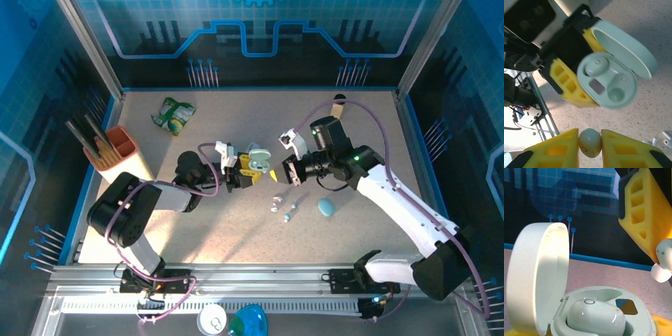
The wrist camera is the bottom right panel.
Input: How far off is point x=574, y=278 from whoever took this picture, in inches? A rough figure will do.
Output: 22
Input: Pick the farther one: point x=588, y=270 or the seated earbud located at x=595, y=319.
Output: point x=588, y=270
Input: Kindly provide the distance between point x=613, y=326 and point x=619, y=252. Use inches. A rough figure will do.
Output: 26
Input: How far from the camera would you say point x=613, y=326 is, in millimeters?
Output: 60
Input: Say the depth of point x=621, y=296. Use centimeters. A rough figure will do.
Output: 9
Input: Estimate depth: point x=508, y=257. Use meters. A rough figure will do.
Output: 0.64
